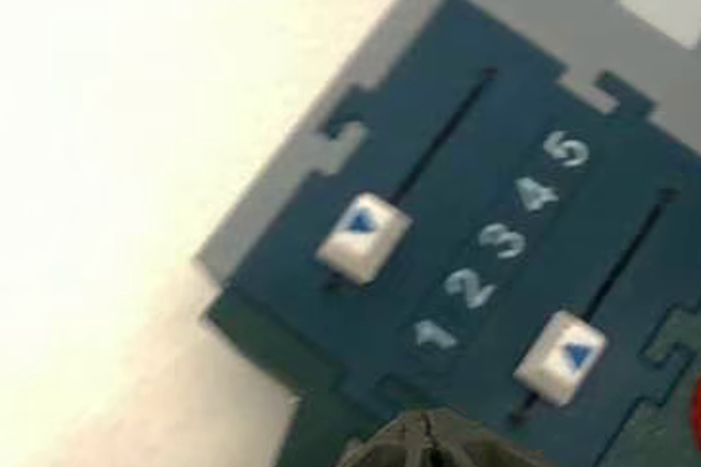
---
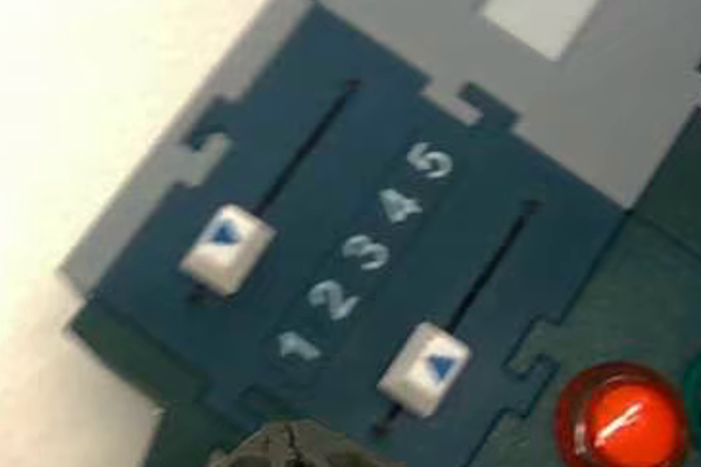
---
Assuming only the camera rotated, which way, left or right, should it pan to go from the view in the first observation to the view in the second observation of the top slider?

right

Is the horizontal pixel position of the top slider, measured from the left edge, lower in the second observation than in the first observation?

yes

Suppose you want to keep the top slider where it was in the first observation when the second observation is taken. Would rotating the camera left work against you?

no

